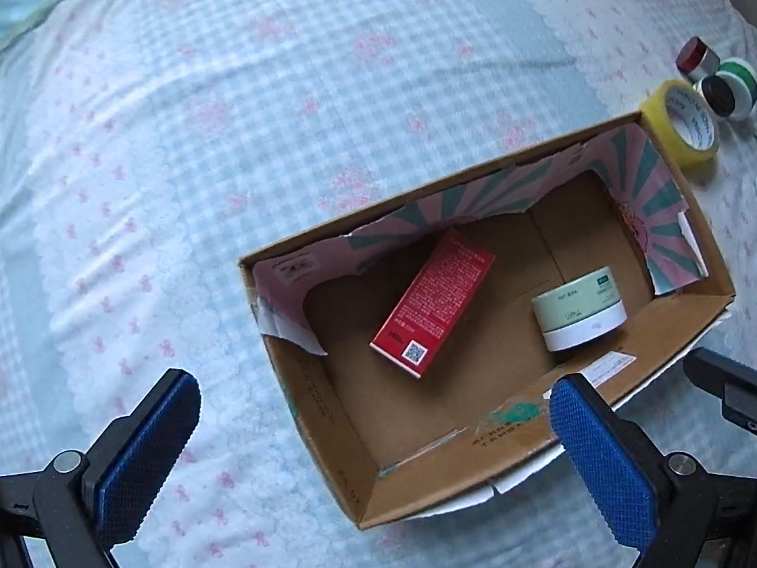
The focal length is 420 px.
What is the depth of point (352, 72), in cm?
36.8
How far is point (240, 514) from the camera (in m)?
0.283
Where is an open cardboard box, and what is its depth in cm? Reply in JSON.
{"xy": [336, 438], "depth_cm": 24.2}
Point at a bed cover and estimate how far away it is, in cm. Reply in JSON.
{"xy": [173, 147], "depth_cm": 35.2}
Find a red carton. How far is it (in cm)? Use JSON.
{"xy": [434, 303], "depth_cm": 28.4}
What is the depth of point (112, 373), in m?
0.306
